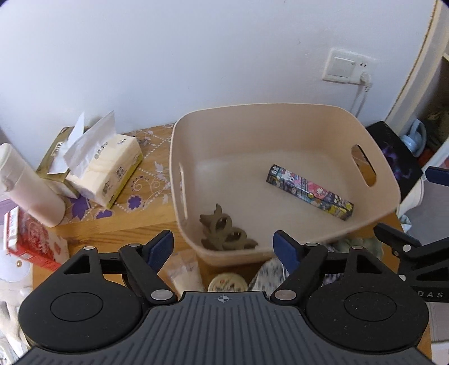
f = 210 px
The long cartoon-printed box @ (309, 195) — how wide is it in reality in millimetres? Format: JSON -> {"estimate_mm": 34}
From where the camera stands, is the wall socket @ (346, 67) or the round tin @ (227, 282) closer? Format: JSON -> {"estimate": "round tin"}
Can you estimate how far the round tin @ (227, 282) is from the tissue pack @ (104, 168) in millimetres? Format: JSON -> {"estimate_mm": 246}
